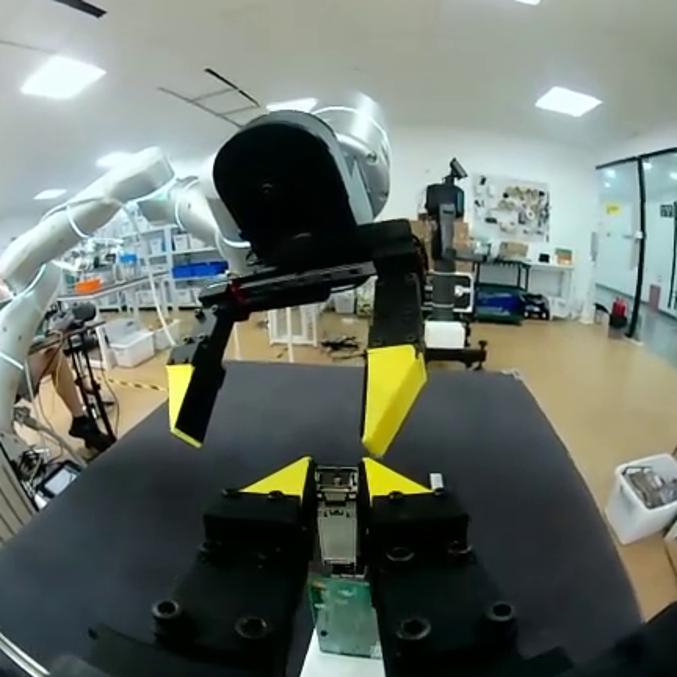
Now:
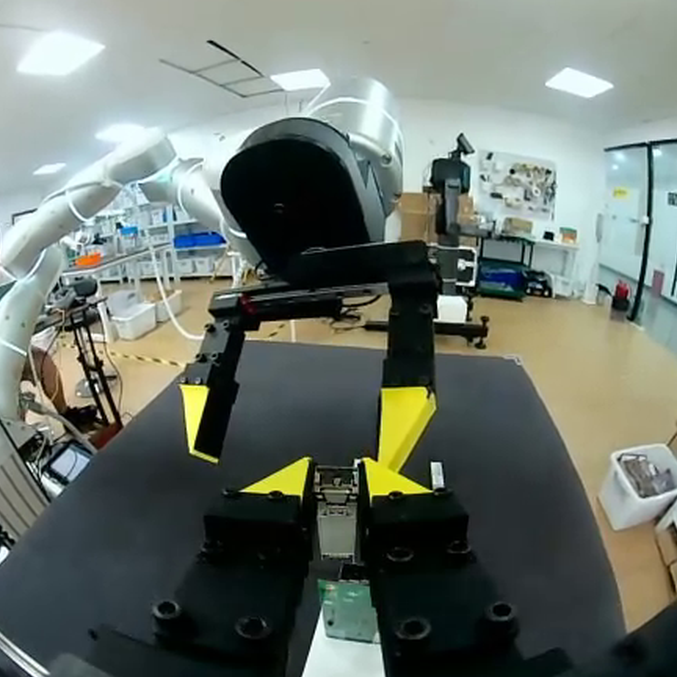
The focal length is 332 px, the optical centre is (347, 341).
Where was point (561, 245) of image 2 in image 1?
[557, 266]
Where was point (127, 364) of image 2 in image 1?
[125, 391]
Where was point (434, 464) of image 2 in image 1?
[434, 475]
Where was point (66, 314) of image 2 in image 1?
[64, 335]
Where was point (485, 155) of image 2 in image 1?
[478, 181]
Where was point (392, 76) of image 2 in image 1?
[385, 101]
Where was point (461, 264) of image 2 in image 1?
[458, 290]
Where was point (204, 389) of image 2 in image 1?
[189, 368]
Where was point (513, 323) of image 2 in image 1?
[511, 347]
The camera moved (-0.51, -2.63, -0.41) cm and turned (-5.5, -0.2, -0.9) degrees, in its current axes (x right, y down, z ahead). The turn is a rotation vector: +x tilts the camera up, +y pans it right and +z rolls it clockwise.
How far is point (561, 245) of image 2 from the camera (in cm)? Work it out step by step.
Match in image 1: (557, 266)
Lens distortion: too large to triangulate
Depth by eye ≈ 337.3 cm
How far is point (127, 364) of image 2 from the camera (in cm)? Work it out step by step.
Match in image 1: (125, 391)
Lens distortion: too large to triangulate
Depth by eye ≈ 212.7 cm
